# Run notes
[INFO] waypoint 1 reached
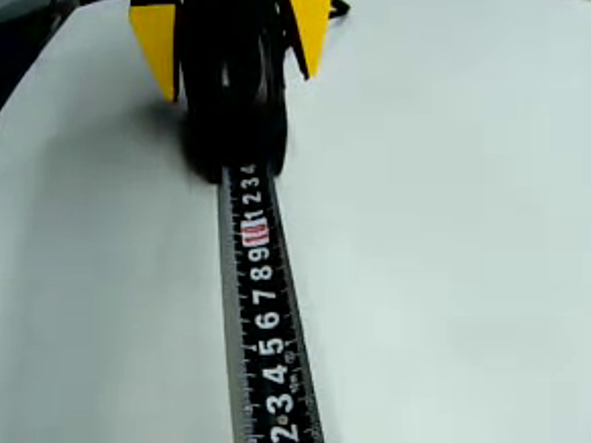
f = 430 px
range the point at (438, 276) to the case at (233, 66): 12.6 centimetres.
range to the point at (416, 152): 21.9 centimetres.
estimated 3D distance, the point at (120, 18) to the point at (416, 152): 33.4 centimetres.
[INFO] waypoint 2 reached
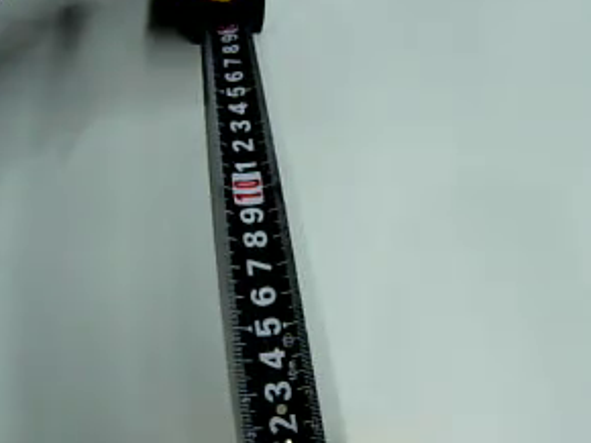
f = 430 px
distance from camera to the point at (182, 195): 16.7 centimetres.
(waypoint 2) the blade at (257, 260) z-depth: 13.0 centimetres.
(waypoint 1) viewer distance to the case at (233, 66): 18.3 centimetres.
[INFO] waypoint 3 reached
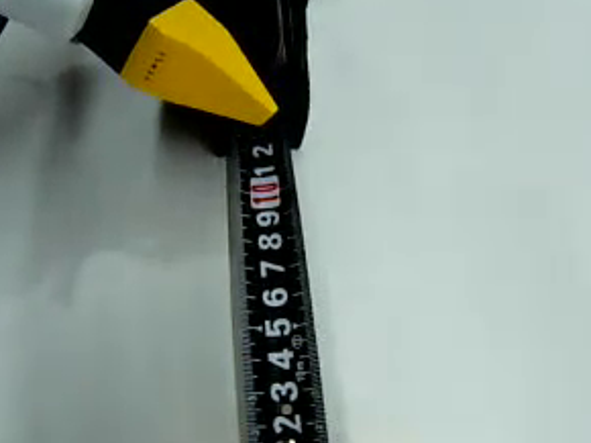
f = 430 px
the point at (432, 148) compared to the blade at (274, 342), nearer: The blade at (274, 342).
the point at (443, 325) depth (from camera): 14.0 centimetres.
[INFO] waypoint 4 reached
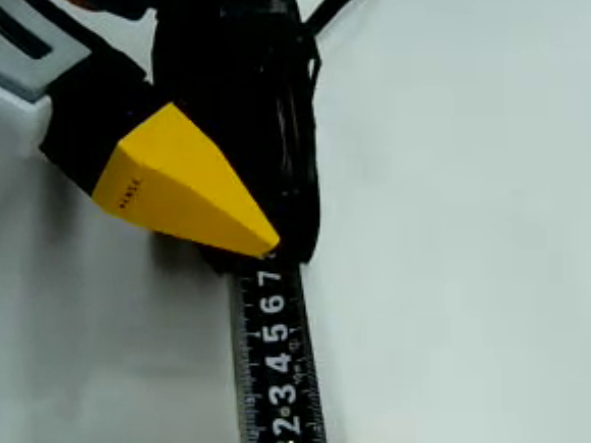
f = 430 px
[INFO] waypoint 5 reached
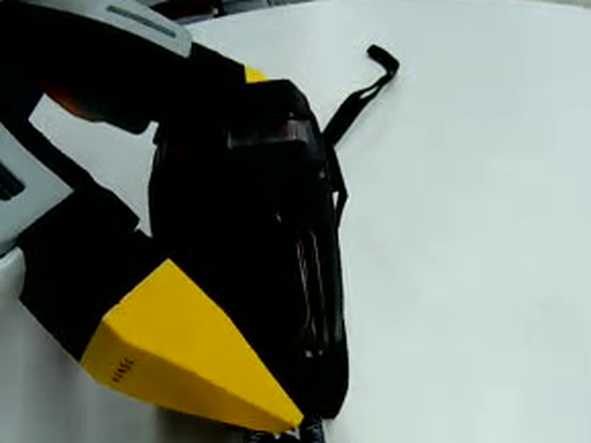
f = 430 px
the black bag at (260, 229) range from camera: 10.6 centimetres.
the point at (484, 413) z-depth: 12.8 centimetres.
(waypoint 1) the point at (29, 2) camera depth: 81.6 centimetres.
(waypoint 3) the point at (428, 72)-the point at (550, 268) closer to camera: The point at (550, 268).
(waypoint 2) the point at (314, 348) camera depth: 13.9 centimetres.
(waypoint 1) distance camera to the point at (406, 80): 26.6 centimetres.
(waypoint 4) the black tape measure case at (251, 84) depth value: 12.3 centimetres.
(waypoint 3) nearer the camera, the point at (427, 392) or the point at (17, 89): The point at (427, 392).
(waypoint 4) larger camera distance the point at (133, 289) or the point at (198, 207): The point at (133, 289).
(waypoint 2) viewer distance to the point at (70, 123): 18.9 centimetres.
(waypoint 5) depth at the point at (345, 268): 17.4 centimetres.
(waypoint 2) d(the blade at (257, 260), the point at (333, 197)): 4.6 centimetres.
